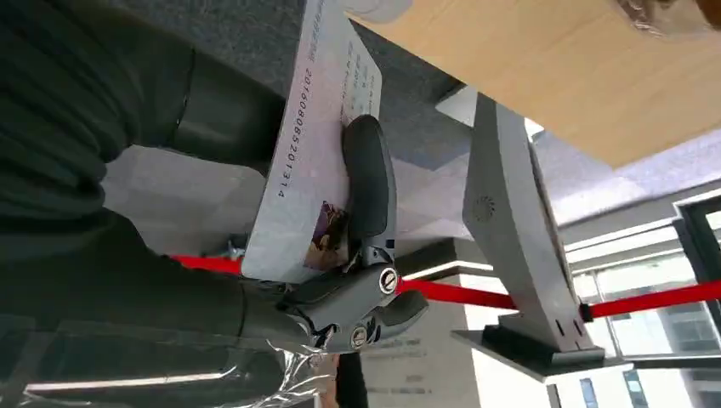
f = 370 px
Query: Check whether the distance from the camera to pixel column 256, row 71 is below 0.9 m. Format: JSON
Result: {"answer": false}
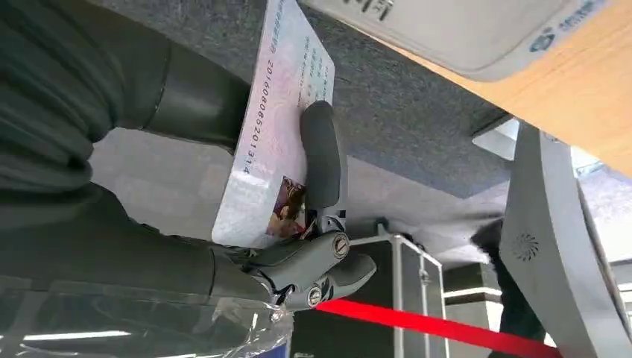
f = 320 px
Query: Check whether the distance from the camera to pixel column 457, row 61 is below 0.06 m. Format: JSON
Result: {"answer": false}
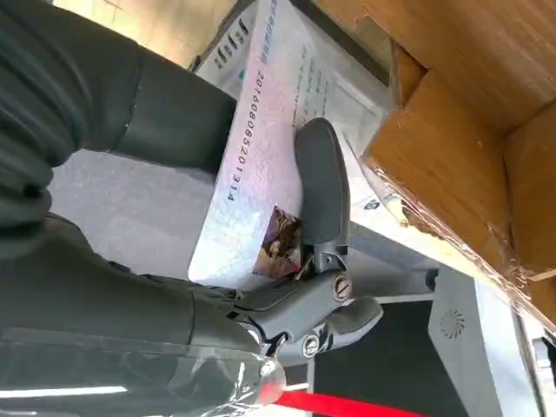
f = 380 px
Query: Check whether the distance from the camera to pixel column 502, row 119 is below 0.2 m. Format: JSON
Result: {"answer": true}
